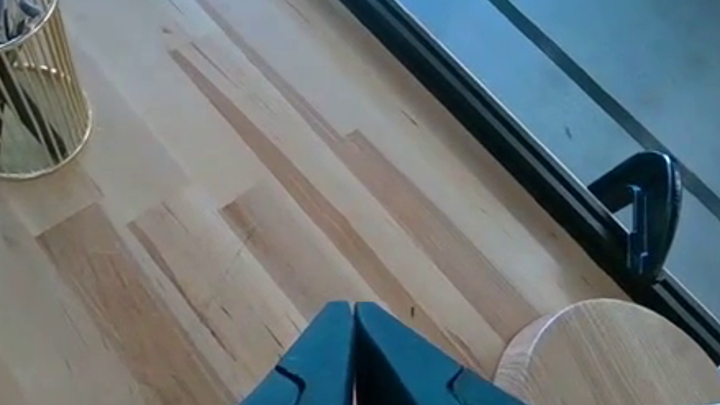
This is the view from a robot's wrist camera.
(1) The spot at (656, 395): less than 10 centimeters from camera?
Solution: no
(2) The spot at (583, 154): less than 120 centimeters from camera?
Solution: no
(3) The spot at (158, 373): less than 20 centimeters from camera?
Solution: no
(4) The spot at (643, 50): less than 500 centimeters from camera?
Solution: yes
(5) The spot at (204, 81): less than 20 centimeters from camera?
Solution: no
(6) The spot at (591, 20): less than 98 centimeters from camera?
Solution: no
